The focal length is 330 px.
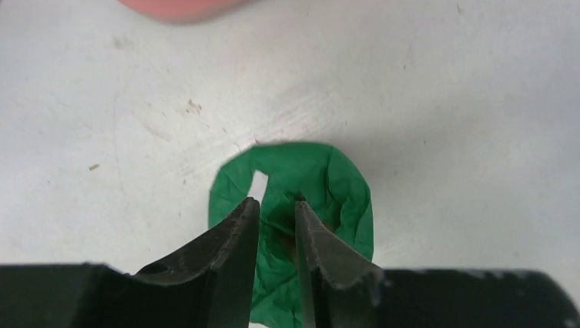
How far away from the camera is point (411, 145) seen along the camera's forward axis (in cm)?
30.2

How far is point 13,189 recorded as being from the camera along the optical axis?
35.8cm

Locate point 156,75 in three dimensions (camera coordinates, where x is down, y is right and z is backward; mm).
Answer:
(-87, -131, -326)

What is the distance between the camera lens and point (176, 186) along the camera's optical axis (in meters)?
0.33

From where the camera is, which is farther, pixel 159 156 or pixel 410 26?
pixel 159 156

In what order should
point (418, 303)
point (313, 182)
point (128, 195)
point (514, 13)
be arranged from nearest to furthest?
point (418, 303) → point (313, 182) → point (514, 13) → point (128, 195)

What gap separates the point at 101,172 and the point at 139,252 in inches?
3.60

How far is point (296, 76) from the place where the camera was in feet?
1.01

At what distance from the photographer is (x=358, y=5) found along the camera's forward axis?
0.30 m

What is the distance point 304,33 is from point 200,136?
5.43 inches

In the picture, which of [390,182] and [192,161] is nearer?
[390,182]

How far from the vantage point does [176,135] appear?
0.33 metres

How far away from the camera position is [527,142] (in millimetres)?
289

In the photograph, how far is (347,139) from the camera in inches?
12.13

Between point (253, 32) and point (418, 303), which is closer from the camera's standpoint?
point (418, 303)

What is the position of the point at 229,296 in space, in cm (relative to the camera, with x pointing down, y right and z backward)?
(3.2, -1.5, -8.0)

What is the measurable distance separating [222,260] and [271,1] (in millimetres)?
285

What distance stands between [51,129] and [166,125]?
0.427 feet

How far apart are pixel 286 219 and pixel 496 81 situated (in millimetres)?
228

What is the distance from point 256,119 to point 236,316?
0.800ft

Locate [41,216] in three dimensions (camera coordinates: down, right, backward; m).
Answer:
(0.058, -0.271, -0.356)

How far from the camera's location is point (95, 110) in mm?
337

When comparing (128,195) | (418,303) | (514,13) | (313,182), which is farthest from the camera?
(128,195)
